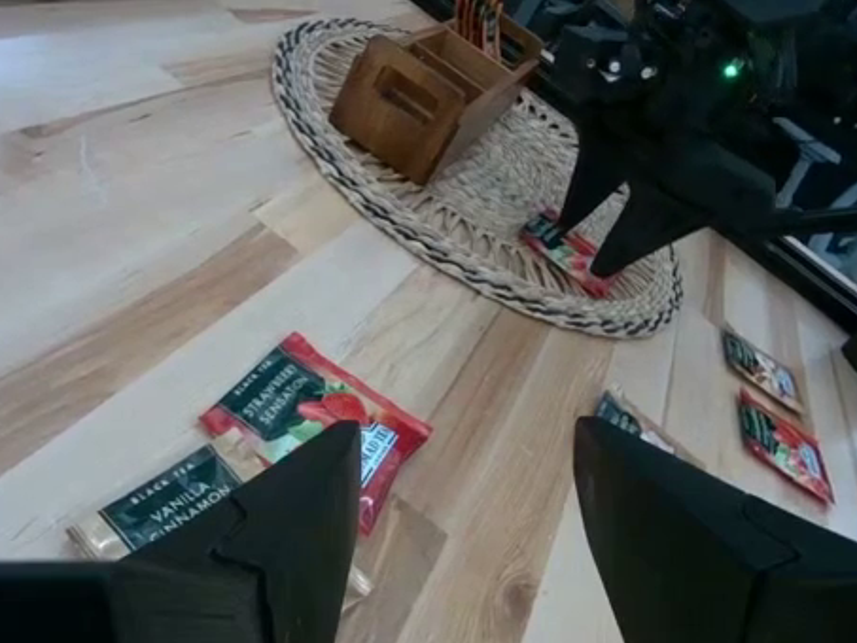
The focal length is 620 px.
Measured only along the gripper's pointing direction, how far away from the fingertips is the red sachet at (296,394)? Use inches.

5.4

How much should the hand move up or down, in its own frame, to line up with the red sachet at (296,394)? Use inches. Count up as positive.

-2.1

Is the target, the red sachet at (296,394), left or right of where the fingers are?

left

